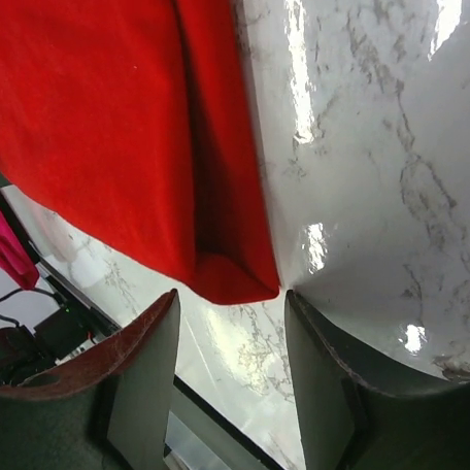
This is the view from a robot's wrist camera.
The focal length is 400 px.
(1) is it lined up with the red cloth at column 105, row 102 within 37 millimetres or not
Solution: no
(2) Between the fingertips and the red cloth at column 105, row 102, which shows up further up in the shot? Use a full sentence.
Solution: In the shot, the red cloth at column 105, row 102 appears further up.
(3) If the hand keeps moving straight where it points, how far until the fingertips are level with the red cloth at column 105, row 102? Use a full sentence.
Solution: Only counting the approach direction, the red cloth at column 105, row 102 is forward of the fingertip plane by 44 millimetres.
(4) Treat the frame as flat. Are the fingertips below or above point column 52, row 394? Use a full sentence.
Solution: The fingertips appear above point column 52, row 394 in the frame.
